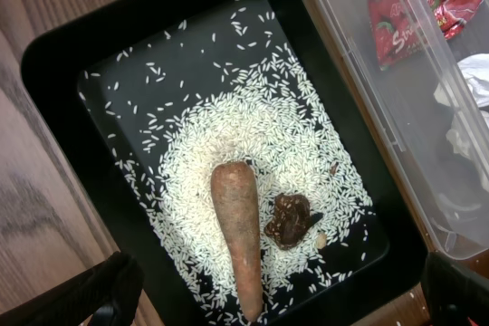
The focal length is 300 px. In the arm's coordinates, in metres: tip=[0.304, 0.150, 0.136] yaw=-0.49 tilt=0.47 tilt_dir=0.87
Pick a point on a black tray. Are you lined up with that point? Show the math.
Black tray: pixel (54, 63)
Spot straight below the gripper: (262, 205)
Gap right in the image ≈ -0.144 m
Gap up in the image ≈ 0.101 m
Image right, in the arm's axes = (cos(yaw), sin(yaw)) = (cos(-0.49), sin(-0.49)) = (0.882, -0.471)
Image up, in the arm's axes = (-sin(yaw), cos(yaw)) = (0.471, 0.882)
Move = gap right × image right + gap up × image up = -0.144 × (0.882, -0.471) + 0.101 × (0.471, 0.882) = (-0.079, 0.157) m
Target = tip + move = (0.304, 0.150) + (-0.079, 0.157) = (0.225, 0.307) m
Length of the move = √((-0.079)² + 0.157²) = 0.176 m
Lined up (within 0.02 m)? 0.176 ≥ 0.02, so no
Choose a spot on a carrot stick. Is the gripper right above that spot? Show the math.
Carrot stick: pixel (239, 227)
Spot straight below the gripper: (262, 205)
Gap right in the image ≈ -0.017 m
Gap up in the image ≈ -0.011 m
Image right, in the arm's axes = (cos(yaw), sin(yaw)) = (cos(-0.49), sin(-0.49)) = (0.882, -0.471)
Image up, in the arm's axes = (-sin(yaw), cos(yaw)) = (0.471, 0.882)
Move = gap right × image right + gap up × image up = -0.017 × (0.882, -0.471) + (-0.011) × (0.471, 0.882) = (-0.020, -0.002) m
Target = tip + move = (0.304, 0.150) + (-0.020, -0.002) = (0.284, 0.148) m
Length of the move = √((-0.020)² + (-0.002)²) = 0.02010 m
Lined up (within 0.02 m)? 0.02010 ≥ 0.02, so no
